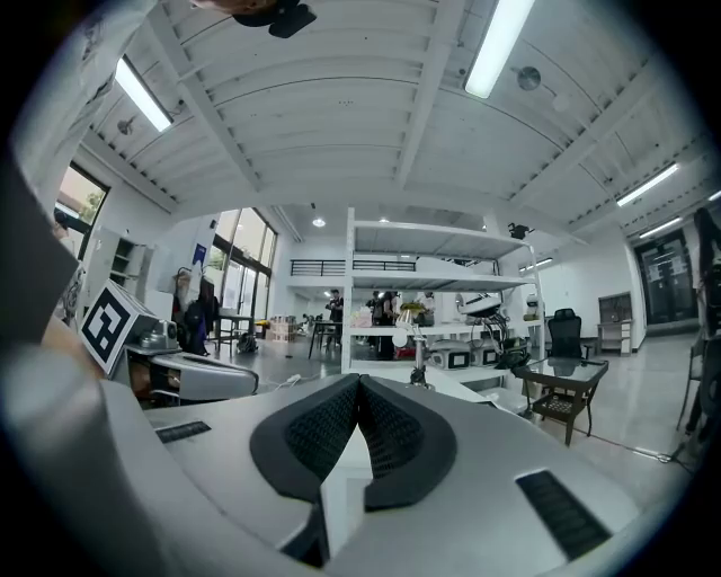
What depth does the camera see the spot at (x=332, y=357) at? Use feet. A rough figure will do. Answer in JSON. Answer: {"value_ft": 10}
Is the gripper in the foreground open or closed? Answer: Closed, with fingertips touching
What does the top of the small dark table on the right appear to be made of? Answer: Glass
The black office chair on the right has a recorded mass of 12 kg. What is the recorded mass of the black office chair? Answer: 12 kg
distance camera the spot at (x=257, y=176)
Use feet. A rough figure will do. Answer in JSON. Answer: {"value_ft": 6}
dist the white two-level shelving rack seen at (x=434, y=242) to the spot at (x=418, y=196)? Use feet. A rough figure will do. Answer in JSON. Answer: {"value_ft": 3}
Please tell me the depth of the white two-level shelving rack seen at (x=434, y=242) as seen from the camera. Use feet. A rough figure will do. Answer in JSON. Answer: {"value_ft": 5}
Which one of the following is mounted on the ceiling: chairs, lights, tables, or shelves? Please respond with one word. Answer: Lights
